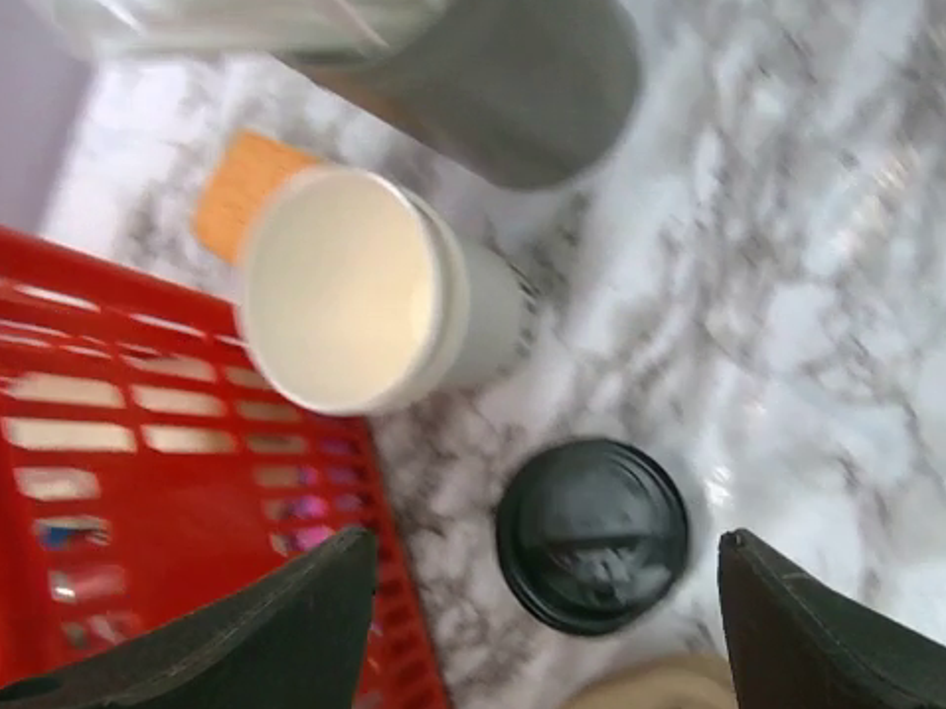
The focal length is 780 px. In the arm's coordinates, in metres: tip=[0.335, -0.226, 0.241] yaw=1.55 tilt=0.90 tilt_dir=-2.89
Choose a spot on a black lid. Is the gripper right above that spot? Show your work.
Black lid: at (593, 514)
Going straight down, the gripper lands at: (724, 479)
Gap right in the picture ≈ -0.060 m
Gap up in the picture ≈ -0.016 m
Picture right, in the arm's axes = (cos(yaw), sin(yaw)) = (cos(1.55), sin(1.55)) = (0.021, 1.000)
Picture up, in the arm's axes = (-sin(yaw), cos(yaw)) = (-1.000, 0.021)
Move = gap right × picture right + gap up × picture up = -0.060 × (0.021, 1.000) + (-0.016) × (-1.000, 0.021) = (0.015, -0.060) m
New position = tip + move = (0.335, -0.226) + (0.015, -0.060) = (0.350, -0.286) m
Distance to move = √(0.015² + (-0.060)²) = 0.062 m
Lined up (within 0.02 m)? 0.062 ≥ 0.02, so no
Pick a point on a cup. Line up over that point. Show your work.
Cup: at (372, 311)
Going straight down, the gripper lands at: (724, 479)
Gap right in the picture ≈ -0.113 m
Gap up in the picture ≈ 0.069 m
Picture right, in the arm's axes = (cos(yaw), sin(yaw)) = (cos(1.55), sin(1.55)) = (0.021, 1.000)
Picture up, in the arm's axes = (-sin(yaw), cos(yaw)) = (-1.000, 0.021)
Move = gap right × picture right + gap up × picture up = -0.113 × (0.021, 1.000) + 0.069 × (-1.000, 0.021) = (-0.071, -0.112) m
New position = tip + move = (0.335, -0.226) + (-0.071, -0.112) = (0.264, -0.338) m
Distance to move = √((-0.071)² + (-0.112)²) = 0.133 m
Lined up before moving (within 0.02 m)? 0.133 ≥ 0.02, so no
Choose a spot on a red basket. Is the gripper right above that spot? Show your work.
Red basket: at (127, 478)
Going straight down, the gripper lands at: (724, 479)
Gap right in the picture ≈ -0.167 m
Gap up in the picture ≈ 0.009 m
Picture right, in the arm's axes = (cos(yaw), sin(yaw)) = (cos(1.55), sin(1.55)) = (0.021, 1.000)
Picture up, in the arm's axes = (-sin(yaw), cos(yaw)) = (-1.000, 0.021)
Move = gap right × picture right + gap up × picture up = -0.167 × (0.021, 1.000) + 0.009 × (-1.000, 0.021) = (-0.013, -0.167) m
New position = tip + move = (0.335, -0.226) + (-0.013, -0.167) = (0.322, -0.393) m
Distance to move = √((-0.013)² + (-0.167)²) = 0.168 m
Lined up (within 0.02 m)? 0.168 ≥ 0.02, so no
